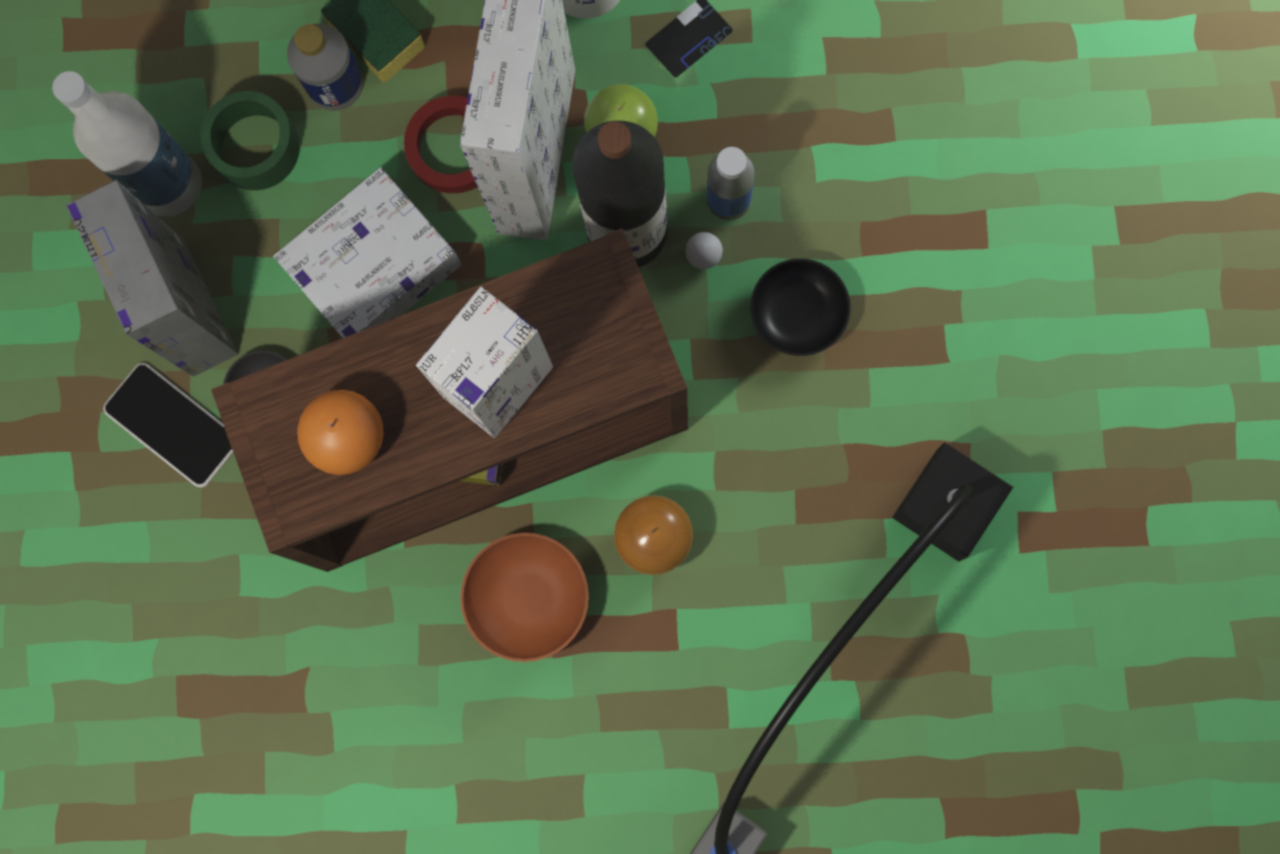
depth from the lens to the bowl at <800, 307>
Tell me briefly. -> Estimated at 1.82 m.
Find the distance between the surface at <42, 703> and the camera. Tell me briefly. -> About 1.78 m.
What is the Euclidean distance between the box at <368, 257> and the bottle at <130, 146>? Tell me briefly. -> Straight line: 0.27 m.
